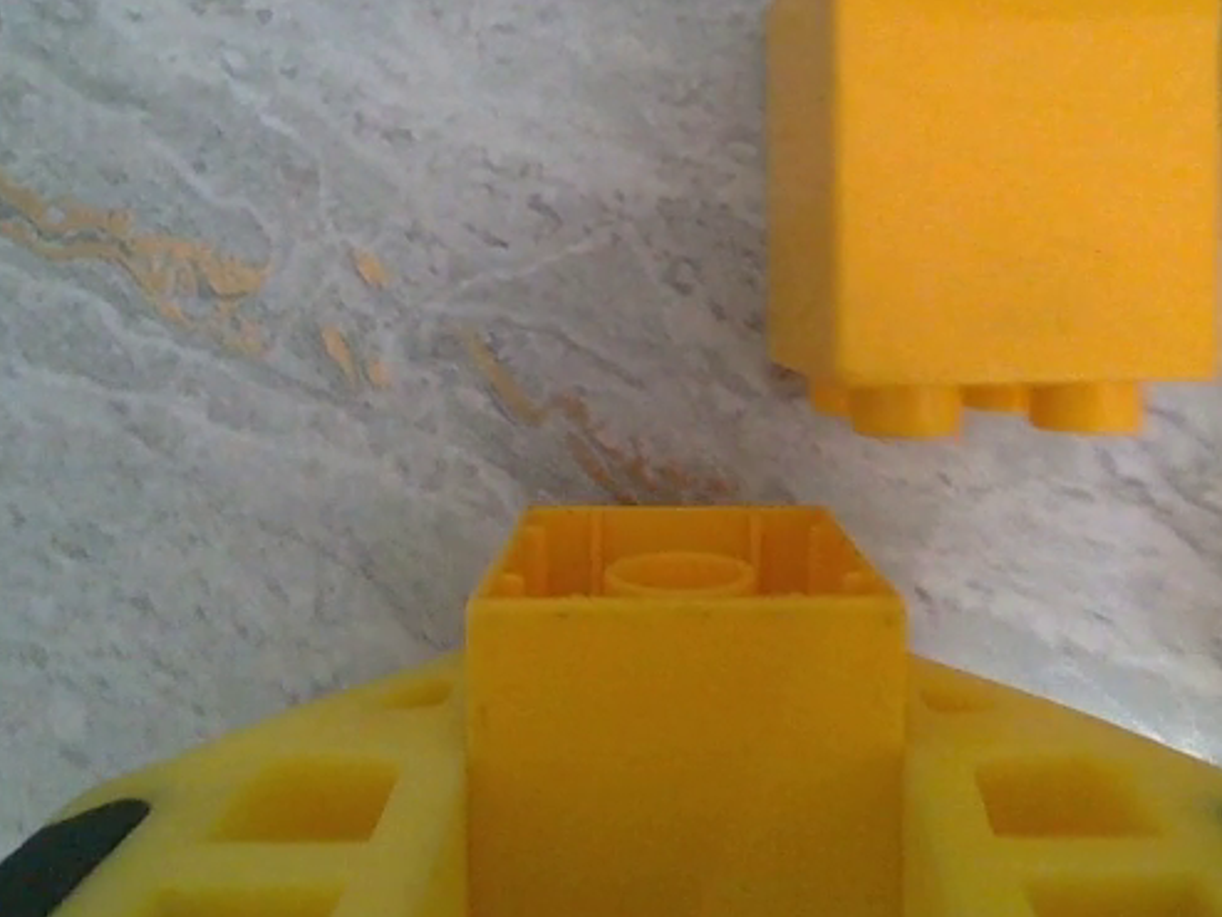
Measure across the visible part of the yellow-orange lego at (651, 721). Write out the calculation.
Real span ≈ 3.0 cm
Endpoints: (464, 721), (905, 721)
Apparent span = 905 - 464 = 441 px
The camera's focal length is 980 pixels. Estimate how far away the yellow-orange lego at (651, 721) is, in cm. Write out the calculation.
Distance from the camera = focal length · real span / apparent span = 980 · 3.0 / 441 = 6.7 cm
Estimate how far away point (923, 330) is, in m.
0.075
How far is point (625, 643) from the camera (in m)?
0.066
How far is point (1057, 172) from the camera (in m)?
0.075
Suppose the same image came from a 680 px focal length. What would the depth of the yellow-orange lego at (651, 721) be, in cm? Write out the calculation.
Distance from the camera = focal length · real span / apparent span = 680 · 3.0 / 441 = 4.6 cm
